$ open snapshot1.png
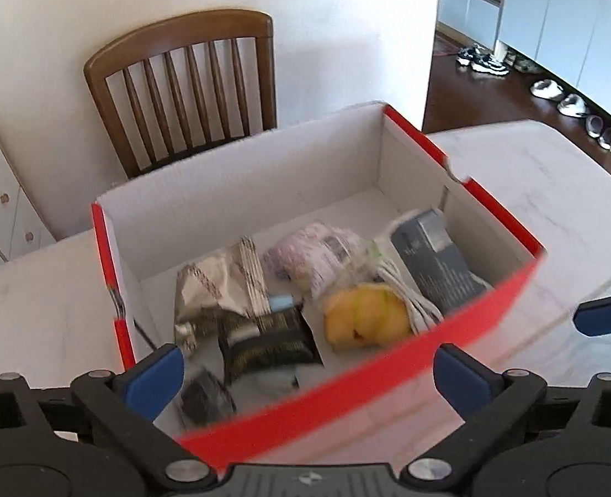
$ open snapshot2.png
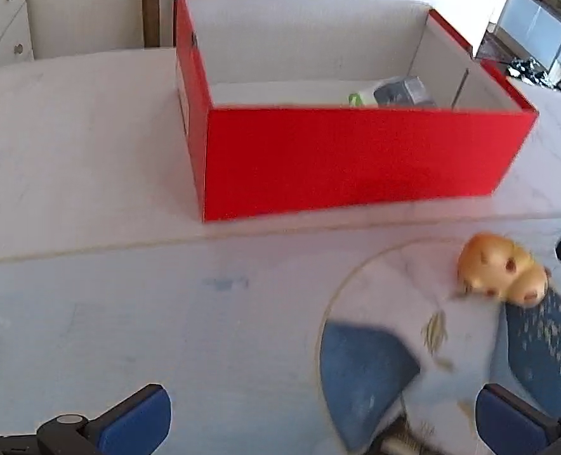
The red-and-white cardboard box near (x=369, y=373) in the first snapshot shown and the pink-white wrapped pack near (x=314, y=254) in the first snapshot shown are 12.2 centimetres apart.
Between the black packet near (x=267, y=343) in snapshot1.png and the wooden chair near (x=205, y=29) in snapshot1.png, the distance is 82.7 centimetres.
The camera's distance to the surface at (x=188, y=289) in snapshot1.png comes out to 32.0 centimetres.
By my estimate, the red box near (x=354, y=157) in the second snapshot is 34.5 centimetres from the camera.
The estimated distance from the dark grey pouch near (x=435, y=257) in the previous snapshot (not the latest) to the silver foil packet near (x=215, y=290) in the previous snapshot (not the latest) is 17.2 centimetres.
